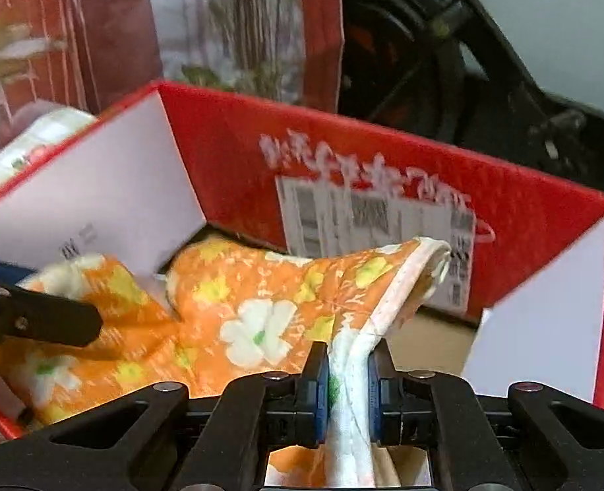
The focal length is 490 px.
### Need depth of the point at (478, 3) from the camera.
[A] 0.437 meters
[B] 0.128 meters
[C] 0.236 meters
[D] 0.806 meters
[D]

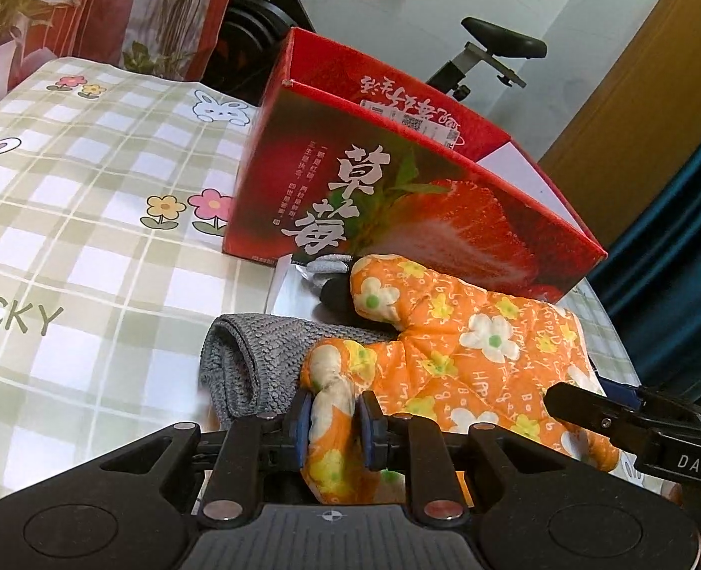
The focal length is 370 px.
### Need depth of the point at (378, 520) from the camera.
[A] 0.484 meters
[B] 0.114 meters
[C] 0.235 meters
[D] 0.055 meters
[D]

